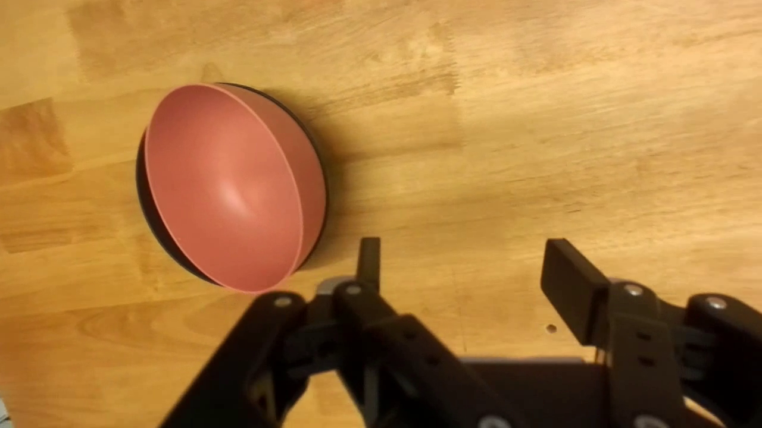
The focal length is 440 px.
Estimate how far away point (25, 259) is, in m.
0.504
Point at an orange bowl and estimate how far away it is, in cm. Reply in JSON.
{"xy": [234, 171], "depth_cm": 41.3}
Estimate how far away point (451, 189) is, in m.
0.386
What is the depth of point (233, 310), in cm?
46.5
